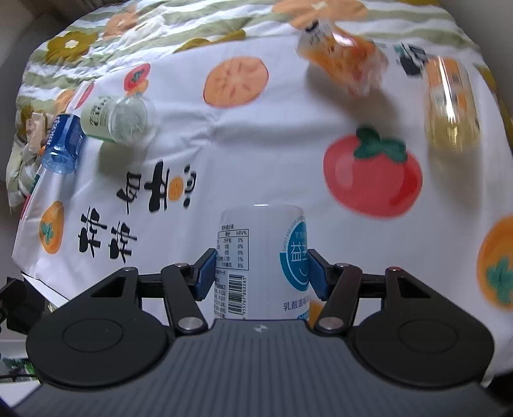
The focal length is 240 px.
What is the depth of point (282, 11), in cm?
55.1
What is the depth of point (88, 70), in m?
0.749
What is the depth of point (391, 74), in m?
0.220
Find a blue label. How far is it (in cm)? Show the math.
Location: (295, 262)
Edge pixels: (292, 231), (295, 288)
Size in the image = √((295 - 292)² + (288 - 231)²) = 57 px
Physical size ≈ 2.8 cm
Distance = focal length · physical size / size in the image = 240 · 2.8 / 57 = 11.8 cm
